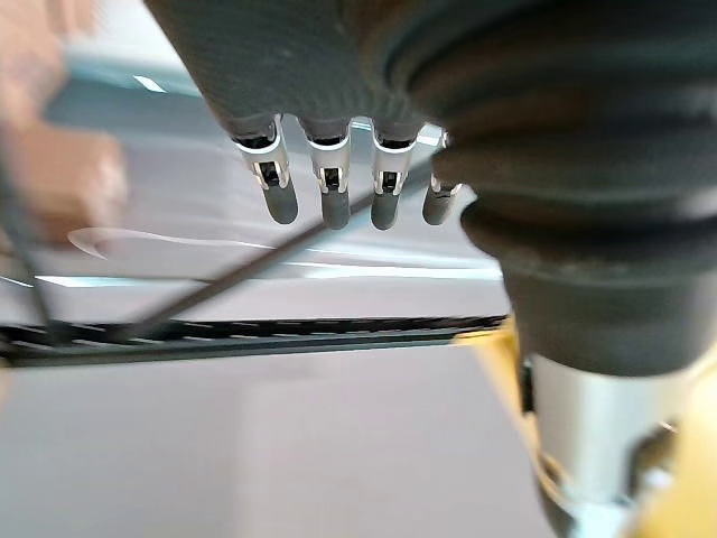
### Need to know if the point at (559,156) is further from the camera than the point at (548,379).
no

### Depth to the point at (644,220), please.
4.8 cm

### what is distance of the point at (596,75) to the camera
4.3 cm

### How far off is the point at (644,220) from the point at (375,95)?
6.1 cm

